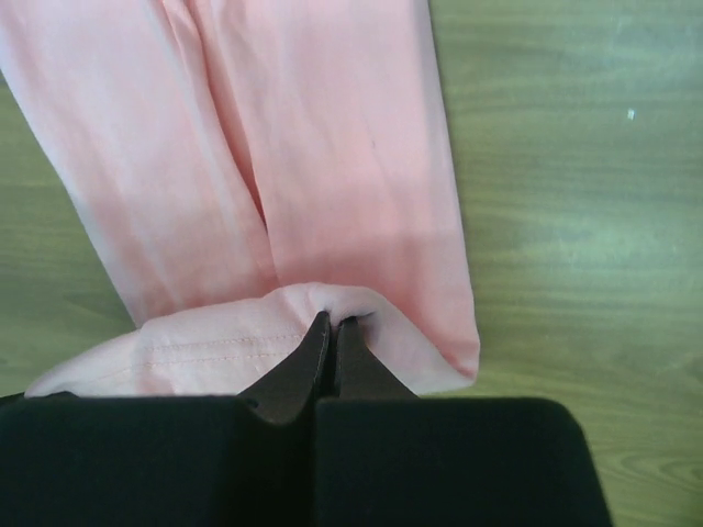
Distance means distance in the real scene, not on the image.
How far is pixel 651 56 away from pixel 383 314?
0.478 feet

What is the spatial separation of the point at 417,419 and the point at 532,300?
0.671 feet

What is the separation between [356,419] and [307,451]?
0.87 inches

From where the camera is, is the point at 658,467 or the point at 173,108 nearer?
the point at 173,108

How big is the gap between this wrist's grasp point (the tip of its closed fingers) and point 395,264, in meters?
0.085

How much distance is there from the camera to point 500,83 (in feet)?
0.600

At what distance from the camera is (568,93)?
17.9cm

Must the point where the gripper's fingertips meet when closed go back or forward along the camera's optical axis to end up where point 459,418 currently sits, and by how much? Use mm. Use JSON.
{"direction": "back", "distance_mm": 116}

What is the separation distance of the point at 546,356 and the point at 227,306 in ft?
0.545

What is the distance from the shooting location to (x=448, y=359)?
231 millimetres

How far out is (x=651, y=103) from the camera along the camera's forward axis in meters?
0.173

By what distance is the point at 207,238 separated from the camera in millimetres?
248

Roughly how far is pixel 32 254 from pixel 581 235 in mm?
333

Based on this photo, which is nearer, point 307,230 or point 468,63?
point 468,63

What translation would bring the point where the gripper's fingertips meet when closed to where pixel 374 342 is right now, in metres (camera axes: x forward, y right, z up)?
(0.022, 0.014, -0.010)

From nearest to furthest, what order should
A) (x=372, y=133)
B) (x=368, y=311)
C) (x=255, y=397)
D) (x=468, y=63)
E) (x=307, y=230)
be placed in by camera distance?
1. (x=255, y=397)
2. (x=368, y=311)
3. (x=468, y=63)
4. (x=372, y=133)
5. (x=307, y=230)

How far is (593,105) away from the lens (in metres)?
0.178

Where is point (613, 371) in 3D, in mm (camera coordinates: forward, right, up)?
(224, 136, -56)

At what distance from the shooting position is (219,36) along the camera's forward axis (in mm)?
201

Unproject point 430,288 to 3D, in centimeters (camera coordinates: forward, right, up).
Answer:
(22.6, 3.9, -1.2)

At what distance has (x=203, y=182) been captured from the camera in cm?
23.4

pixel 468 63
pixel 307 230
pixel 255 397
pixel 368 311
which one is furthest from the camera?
pixel 307 230

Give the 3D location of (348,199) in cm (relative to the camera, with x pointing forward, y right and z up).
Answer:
(21.9, -0.3, 3.4)

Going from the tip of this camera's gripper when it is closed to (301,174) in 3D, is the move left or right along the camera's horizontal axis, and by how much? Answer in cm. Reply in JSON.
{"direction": "left", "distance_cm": 2.1}

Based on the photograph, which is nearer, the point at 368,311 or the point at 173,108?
the point at 368,311

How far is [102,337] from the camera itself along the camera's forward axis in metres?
0.303

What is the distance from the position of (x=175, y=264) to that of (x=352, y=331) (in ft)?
0.570
